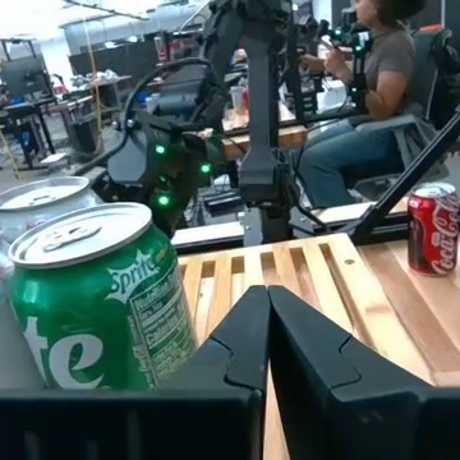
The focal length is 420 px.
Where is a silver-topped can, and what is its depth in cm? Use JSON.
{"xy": [40, 199], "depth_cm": 22.2}
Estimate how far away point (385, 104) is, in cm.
173.0
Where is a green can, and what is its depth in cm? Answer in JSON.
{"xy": [99, 298], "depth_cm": 13.9}
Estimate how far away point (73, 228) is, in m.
0.160
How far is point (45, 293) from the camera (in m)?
0.139
